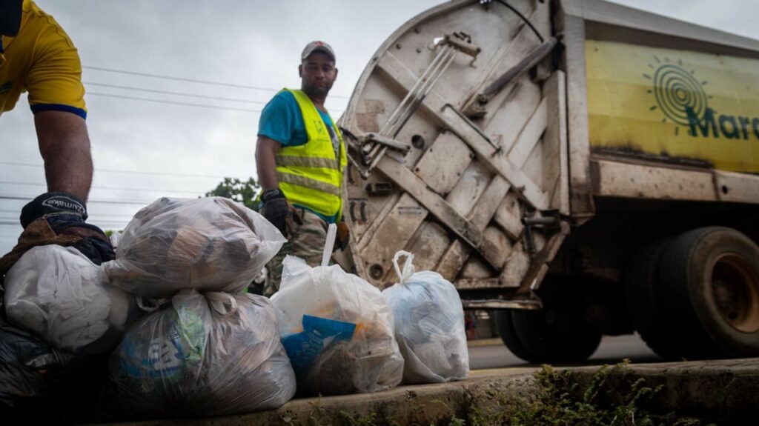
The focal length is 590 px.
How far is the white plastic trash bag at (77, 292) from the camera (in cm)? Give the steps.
Edges: (11, 266), (118, 339)
Physical size ≈ 29.3 cm
Size in pixels = √((118 - 11)² + (339 - 266)²) = 130 px
Depth = focal length × physical size / size in pixels = 590 × 29.3 / 130 = 133.0 cm
